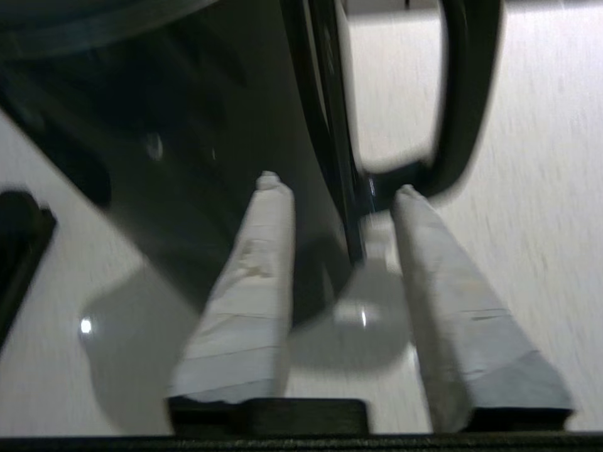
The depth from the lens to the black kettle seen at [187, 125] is 147 mm.
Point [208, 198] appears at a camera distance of 171 mm.
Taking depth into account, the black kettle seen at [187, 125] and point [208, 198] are 35 mm apart.
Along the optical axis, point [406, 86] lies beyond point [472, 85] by 230 mm.
